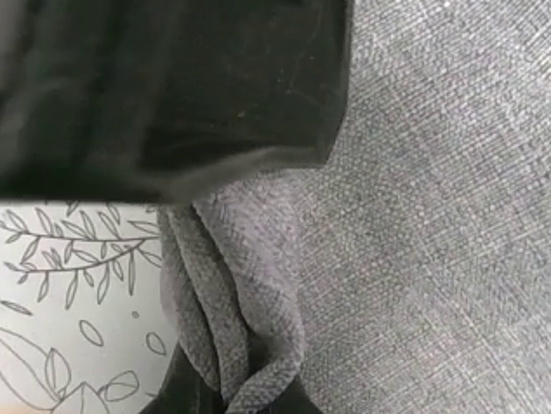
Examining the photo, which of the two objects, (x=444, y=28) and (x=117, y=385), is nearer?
(x=444, y=28)

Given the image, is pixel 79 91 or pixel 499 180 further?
pixel 499 180

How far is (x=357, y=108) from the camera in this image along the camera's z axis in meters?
0.141

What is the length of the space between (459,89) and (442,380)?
0.061 m

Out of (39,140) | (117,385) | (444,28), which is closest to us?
(39,140)

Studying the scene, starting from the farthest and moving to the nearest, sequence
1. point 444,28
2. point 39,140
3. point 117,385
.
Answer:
point 117,385 > point 444,28 > point 39,140

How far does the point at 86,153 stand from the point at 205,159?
0.85 inches

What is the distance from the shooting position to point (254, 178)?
0.340 feet

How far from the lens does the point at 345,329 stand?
0.148 meters

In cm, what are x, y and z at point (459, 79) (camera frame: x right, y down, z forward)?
(3.6, -2.5, 13.8)

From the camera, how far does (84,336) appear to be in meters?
0.156

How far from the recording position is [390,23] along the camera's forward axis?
138 millimetres

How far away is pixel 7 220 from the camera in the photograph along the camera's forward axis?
0.152 metres

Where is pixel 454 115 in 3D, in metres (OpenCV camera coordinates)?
(0.035, -0.018, 0.139)

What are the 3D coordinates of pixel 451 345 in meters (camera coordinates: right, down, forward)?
(0.038, 0.030, 0.147)

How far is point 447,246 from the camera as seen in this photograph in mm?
143

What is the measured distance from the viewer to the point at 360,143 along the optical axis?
14.2 cm

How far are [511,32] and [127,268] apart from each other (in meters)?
0.093

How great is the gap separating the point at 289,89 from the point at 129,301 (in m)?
0.083

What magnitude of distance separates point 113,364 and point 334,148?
71 mm

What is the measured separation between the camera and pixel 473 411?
149 millimetres
